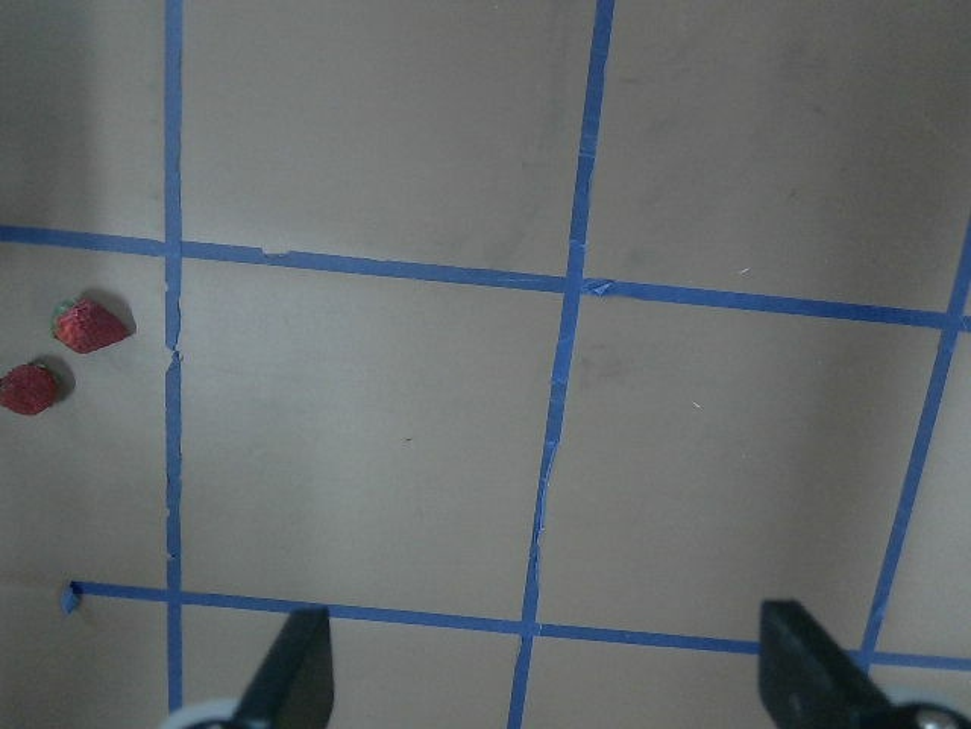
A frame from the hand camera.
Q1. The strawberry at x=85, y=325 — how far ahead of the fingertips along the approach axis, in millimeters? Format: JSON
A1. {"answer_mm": 253}

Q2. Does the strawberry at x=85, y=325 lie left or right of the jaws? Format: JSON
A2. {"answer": "left"}

